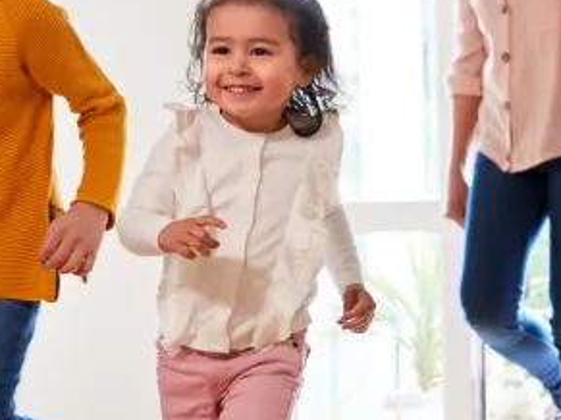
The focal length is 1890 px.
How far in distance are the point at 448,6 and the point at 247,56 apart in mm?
1865

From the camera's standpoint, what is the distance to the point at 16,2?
2504 millimetres

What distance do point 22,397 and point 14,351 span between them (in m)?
1.66

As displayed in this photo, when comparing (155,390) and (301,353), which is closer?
(301,353)

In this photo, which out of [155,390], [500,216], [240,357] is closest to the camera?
[240,357]

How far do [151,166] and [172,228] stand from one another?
0.18 meters

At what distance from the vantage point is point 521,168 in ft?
10.4

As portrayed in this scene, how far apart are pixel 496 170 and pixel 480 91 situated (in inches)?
7.0

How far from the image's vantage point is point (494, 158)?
3.22 metres

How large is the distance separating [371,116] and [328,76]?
5.77 feet

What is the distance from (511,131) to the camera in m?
3.19

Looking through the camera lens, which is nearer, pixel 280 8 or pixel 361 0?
pixel 280 8

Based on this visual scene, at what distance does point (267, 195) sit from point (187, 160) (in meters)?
0.11

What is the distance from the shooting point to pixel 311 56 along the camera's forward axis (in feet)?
8.22

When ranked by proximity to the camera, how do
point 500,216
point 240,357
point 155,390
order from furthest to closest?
1. point 155,390
2. point 500,216
3. point 240,357

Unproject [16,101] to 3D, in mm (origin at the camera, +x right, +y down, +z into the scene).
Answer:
(-352, -146, 2514)

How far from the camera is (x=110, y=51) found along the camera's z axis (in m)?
4.13

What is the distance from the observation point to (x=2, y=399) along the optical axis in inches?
98.1

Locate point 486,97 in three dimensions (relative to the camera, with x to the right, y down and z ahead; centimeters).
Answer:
(34, -19, 325)

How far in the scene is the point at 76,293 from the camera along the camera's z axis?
410 centimetres

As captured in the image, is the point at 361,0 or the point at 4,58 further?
the point at 361,0

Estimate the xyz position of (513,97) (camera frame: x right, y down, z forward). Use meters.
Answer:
(0.38, -0.19, 3.18)

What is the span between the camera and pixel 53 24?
98.9 inches
